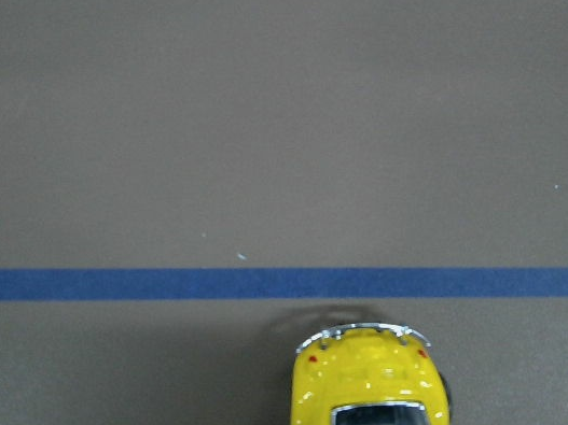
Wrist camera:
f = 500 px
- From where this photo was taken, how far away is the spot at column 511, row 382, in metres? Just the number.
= 0.177
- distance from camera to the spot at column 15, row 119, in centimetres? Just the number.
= 18.7
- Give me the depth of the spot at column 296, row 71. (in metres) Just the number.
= 0.190
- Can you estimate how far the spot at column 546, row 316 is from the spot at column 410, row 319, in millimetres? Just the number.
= 51
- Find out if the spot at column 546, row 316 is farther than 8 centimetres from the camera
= Yep
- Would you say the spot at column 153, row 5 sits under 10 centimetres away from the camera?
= Nope
